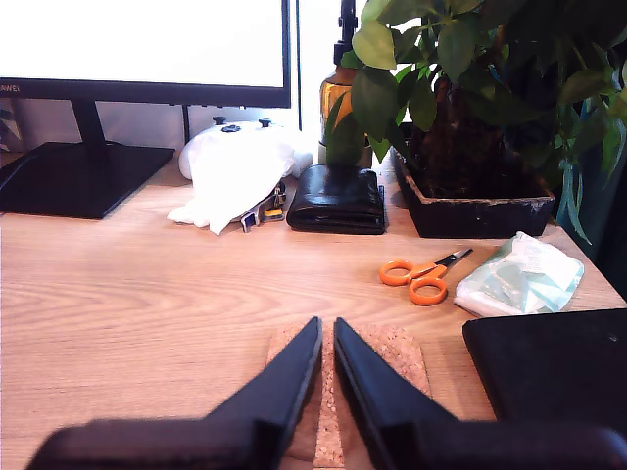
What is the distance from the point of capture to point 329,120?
468mm

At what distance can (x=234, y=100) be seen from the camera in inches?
16.30

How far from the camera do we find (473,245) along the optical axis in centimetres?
41.0

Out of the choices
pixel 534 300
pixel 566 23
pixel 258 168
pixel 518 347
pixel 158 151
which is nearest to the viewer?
pixel 518 347

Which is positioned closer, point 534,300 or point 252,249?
point 534,300

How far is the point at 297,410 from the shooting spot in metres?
0.085

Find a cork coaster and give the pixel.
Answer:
(397,357)

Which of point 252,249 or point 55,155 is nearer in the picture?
point 252,249

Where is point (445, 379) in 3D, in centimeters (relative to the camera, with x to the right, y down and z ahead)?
(7.8, 9.0, 27.8)

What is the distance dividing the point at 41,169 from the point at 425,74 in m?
0.446

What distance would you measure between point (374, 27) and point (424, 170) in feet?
0.512

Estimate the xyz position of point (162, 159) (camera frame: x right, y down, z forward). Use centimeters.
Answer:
(-19.9, -9.7, 56.6)

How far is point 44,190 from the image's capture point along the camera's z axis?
488mm

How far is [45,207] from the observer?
45.7cm

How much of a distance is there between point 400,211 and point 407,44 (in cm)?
16.2

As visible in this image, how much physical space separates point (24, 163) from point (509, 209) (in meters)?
0.543

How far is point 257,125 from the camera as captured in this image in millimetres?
519

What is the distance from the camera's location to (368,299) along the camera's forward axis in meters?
0.344
